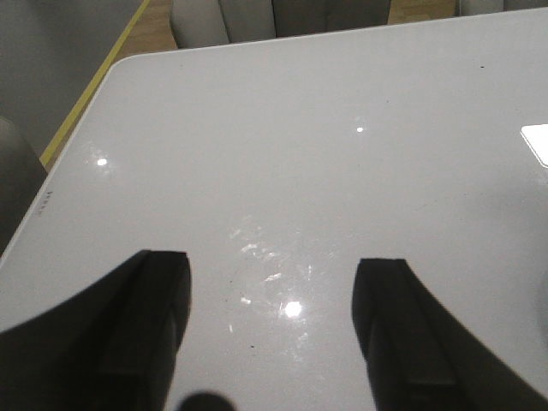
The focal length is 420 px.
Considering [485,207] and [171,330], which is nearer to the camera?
[171,330]

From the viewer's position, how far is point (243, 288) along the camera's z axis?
1.337ft

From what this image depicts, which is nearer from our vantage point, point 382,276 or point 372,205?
point 382,276

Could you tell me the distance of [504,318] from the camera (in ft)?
1.163

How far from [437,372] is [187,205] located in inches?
17.71

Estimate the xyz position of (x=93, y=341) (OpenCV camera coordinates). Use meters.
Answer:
(-0.031, 0.026, 0.073)

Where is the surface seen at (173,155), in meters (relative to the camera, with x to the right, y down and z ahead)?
(-0.139, -0.043, 0.577)

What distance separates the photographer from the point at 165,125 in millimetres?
633

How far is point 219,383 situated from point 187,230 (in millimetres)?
176

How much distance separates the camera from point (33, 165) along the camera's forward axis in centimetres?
72.1

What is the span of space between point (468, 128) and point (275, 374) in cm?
38.8

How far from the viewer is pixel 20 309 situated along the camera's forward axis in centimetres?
42.4

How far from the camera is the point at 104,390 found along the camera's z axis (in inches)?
2.75

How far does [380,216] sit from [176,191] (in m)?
0.247

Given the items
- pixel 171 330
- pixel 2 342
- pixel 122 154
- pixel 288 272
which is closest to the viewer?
pixel 2 342

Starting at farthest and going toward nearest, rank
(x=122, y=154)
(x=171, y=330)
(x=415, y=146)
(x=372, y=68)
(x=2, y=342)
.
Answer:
(x=372, y=68)
(x=122, y=154)
(x=415, y=146)
(x=171, y=330)
(x=2, y=342)

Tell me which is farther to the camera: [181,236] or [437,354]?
[181,236]

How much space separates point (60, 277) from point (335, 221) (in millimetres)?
298

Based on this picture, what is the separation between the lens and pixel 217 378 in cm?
34.9

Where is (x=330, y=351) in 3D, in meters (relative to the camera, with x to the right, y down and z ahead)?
(0.047, 0.138, 0.353)

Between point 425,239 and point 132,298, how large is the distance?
0.381 meters

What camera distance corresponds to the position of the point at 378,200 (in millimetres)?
469

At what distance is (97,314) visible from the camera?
76 millimetres
